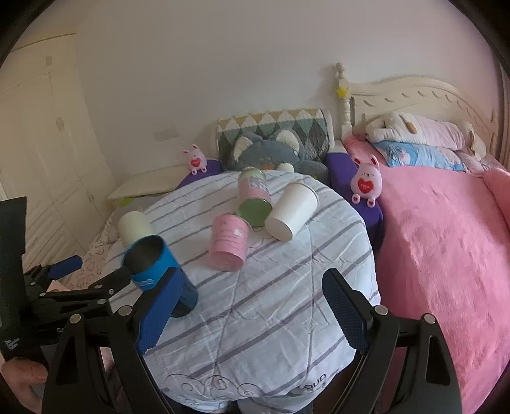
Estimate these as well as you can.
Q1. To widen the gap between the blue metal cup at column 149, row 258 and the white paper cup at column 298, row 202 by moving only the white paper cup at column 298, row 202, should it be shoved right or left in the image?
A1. right

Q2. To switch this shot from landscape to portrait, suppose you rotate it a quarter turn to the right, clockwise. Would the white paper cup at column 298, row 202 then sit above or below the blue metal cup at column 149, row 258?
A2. below

